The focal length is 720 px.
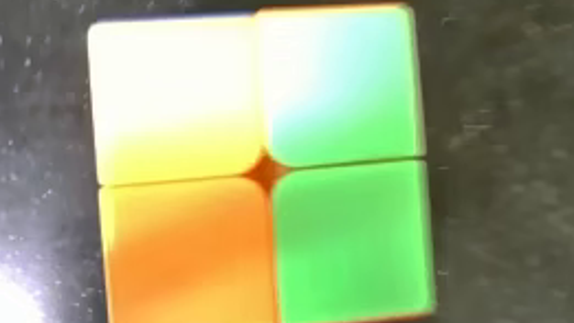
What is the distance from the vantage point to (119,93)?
11.1 centimetres

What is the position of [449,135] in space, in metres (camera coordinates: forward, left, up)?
(0.169, -0.039, 0.006)

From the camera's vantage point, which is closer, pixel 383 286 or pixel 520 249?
pixel 383 286

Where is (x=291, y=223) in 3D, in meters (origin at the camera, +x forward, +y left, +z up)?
(0.115, -0.001, -0.010)

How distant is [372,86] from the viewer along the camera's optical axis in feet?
0.381

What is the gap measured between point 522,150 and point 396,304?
72 mm

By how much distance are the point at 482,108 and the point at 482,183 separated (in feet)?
0.059

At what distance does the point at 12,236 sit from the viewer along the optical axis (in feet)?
0.522

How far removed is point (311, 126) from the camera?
4.52 inches

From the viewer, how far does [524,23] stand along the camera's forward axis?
6.71 inches

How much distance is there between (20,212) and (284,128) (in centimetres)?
7.4

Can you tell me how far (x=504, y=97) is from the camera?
17.0cm

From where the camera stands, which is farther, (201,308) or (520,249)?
(520,249)

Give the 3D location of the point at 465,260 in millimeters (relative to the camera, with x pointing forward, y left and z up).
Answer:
(169, -42, -23)

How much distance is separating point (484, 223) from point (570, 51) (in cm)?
4.8

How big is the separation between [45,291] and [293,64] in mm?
81

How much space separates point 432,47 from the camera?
0.168 meters

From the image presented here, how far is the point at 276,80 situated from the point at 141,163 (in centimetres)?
2.4

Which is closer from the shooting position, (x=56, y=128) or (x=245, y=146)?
(x=245, y=146)

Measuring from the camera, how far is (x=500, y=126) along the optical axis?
0.557 feet

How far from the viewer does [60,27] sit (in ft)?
0.525
